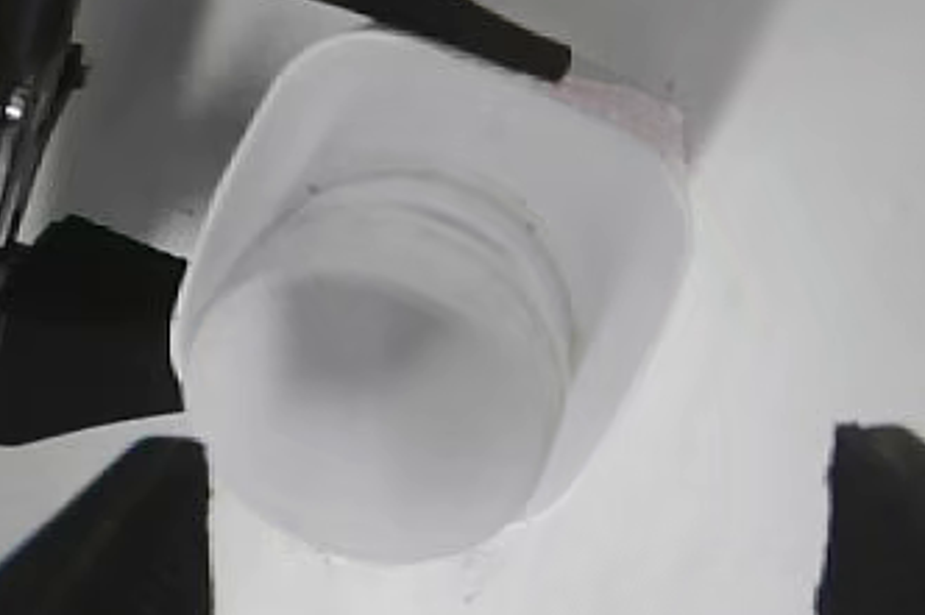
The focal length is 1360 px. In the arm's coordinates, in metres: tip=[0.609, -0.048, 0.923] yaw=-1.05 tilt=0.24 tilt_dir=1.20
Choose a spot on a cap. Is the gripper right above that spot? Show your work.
Cap: pixel (385, 390)
Going straight down, the gripper lands at: (529, 501)
Gap right in the image ≈ -0.013 m
Gap up in the image ≈ 0.011 m
Image right, in the arm's axes = (cos(yaw), sin(yaw)) = (cos(-1.05), sin(-1.05)) = (0.498, -0.867)
Image up, in the arm's axes = (-sin(yaw), cos(yaw)) = (0.867, 0.498)
Move = gap right × image right + gap up × image up = -0.013 × (0.498, -0.867) + 0.011 × (0.867, 0.498) = (0.003, 0.017) m
Goal = tip + move = (0.609, -0.048) + (0.003, 0.017) = (0.612, -0.031) m
Distance to move = √(0.003² + 0.017²) = 0.017 m
Lined up (within 0.02 m)? 0.017 < 0.02, so yes
